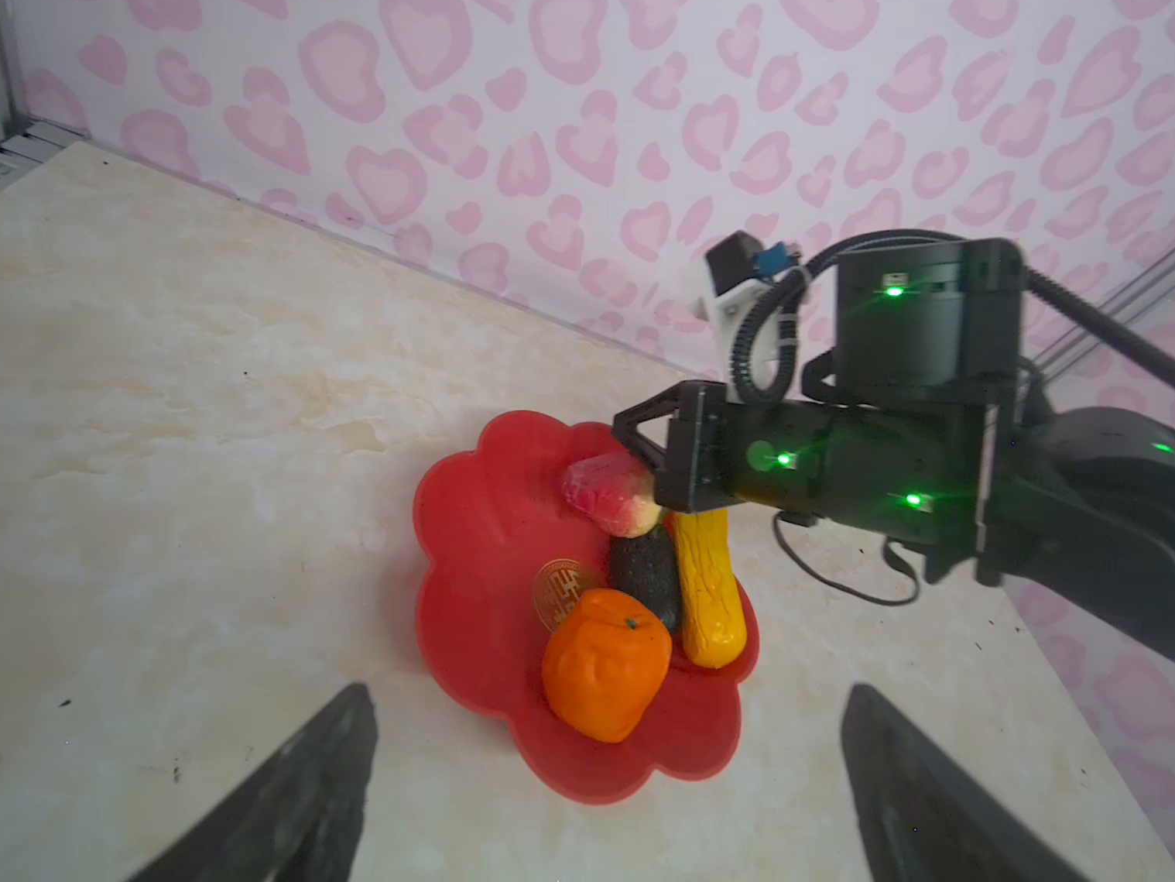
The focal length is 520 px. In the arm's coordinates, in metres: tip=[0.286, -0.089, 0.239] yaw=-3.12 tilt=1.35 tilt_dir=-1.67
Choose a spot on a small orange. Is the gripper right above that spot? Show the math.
Small orange: at (604, 667)
Where the gripper would land: below the image
Gap right in the image ≈ 0.090 m
Gap up in the image ≈ 0.093 m
Image right, in the arm's axes = (cos(yaw), sin(yaw)) = (cos(-3.12), sin(-3.12)) = (-1.000, -0.022)
Image up, in the arm's axes = (-sin(yaw), cos(yaw)) = (0.022, -1.000)
Move = gap right · image right + gap up · image up = 0.090 · (-1.000, -0.022) + 0.093 · (0.022, -1.000) = (-0.088, -0.095) m
Target = tip + move = (0.286, -0.089) + (-0.088, -0.095) = (0.198, -0.184) m
Distance to move = √((-0.088)² + (-0.095)²) = 0.129 m
Lined up (within 0.02 m)? 0.129 ≥ 0.02, so no
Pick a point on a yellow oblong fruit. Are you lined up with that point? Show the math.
Yellow oblong fruit: at (713, 635)
Where the gripper would land: below the image
Gap right in the image ≈ 0.177 m
Gap up in the image ≈ 0.133 m
Image right, in the arm's axes = (cos(yaw), sin(yaw)) = (cos(-3.12), sin(-3.12)) = (-1.000, -0.022)
Image up, in the arm's axes = (-sin(yaw), cos(yaw)) = (0.022, -1.000)
Move = gap right · image right + gap up · image up = 0.177 · (-1.000, -0.022) + 0.133 · (0.022, -1.000) = (-0.174, -0.137) m
Target = tip + move = (0.286, -0.089) + (-0.174, -0.137) = (0.112, -0.226) m
Distance to move = √((-0.174)² + (-0.137)²) = 0.221 m
Lined up (within 0.02 m)? 0.221 ≥ 0.02, so no
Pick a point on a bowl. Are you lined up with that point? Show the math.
Bowl: at (512, 547)
Where the gripper would land: below the image
Gap right in the image ≈ 0.047 m
Gap up in the image ≈ 0.191 m
Image right, in the arm's axes = (cos(yaw), sin(yaw)) = (cos(-3.12), sin(-3.12)) = (-1.000, -0.022)
Image up, in the arm's axes = (-sin(yaw), cos(yaw)) = (0.022, -1.000)
Move = gap right · image right + gap up · image up = 0.047 · (-1.000, -0.022) + 0.191 · (0.022, -1.000) = (-0.043, -0.192) m
Target = tip + move = (0.286, -0.089) + (-0.043, -0.192) = (0.243, -0.281) m
Distance to move = √((-0.043)² + (-0.192)²) = 0.197 m
Lined up (within 0.02 m)? 0.197 ≥ 0.02, so no
